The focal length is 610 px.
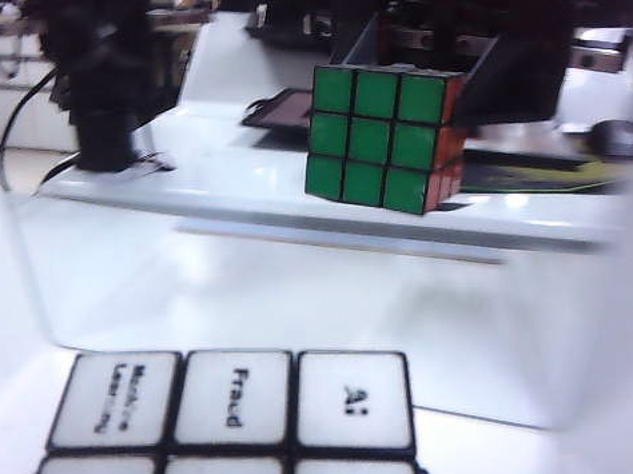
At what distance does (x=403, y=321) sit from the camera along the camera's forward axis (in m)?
0.252

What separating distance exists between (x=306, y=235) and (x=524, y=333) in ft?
0.367

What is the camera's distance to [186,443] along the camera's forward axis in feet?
0.291

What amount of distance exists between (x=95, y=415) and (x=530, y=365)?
7.06 inches

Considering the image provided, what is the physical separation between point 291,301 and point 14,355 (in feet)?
0.389

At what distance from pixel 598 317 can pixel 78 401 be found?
213 mm

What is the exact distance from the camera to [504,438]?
20.8 cm

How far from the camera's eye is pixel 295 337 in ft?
0.814

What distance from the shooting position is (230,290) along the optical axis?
0.895 ft

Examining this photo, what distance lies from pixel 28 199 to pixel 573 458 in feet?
0.984

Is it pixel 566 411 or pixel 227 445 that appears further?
pixel 566 411

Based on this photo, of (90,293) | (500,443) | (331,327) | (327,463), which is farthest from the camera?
(90,293)

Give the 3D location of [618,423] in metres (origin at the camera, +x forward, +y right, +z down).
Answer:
(0.210, 0.102, 0.063)

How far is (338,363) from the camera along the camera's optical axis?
102 millimetres

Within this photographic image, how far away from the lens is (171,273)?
0.938 ft

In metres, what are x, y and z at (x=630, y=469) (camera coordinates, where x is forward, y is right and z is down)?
(0.197, 0.100, 0.074)

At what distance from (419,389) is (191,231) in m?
0.145

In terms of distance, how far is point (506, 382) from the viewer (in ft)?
0.739

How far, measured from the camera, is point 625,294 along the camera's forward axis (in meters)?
0.256

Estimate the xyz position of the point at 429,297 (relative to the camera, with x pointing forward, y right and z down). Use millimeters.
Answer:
(262, 48, 26)

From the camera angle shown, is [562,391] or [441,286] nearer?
[562,391]

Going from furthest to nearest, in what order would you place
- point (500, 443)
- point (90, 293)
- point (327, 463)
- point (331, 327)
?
point (90, 293)
point (331, 327)
point (500, 443)
point (327, 463)

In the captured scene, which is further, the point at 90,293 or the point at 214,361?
the point at 90,293
